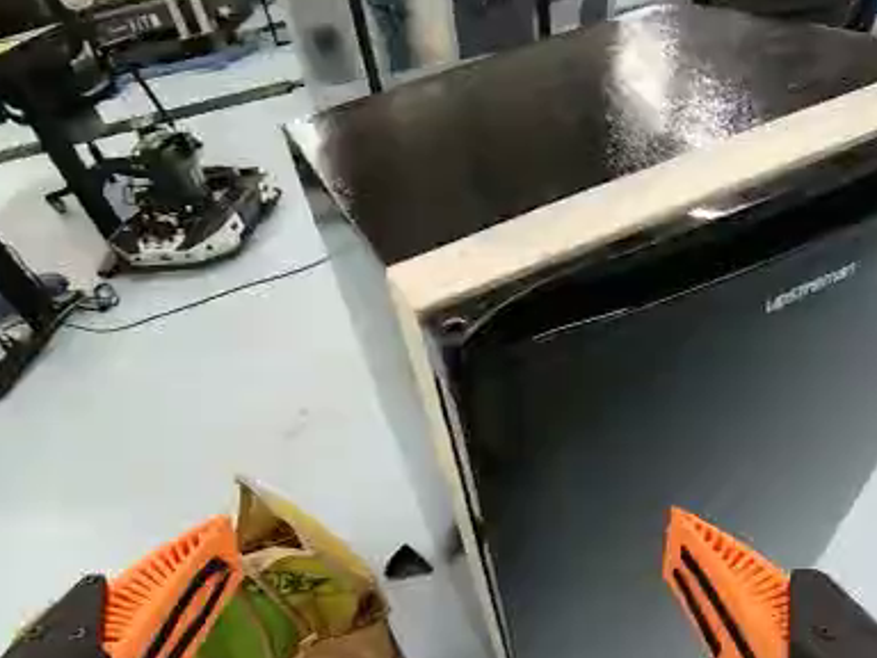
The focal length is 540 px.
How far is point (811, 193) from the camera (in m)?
0.28
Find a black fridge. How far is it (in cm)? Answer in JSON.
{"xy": [665, 254], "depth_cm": 27.1}
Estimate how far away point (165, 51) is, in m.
4.45
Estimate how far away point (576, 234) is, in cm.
27.7
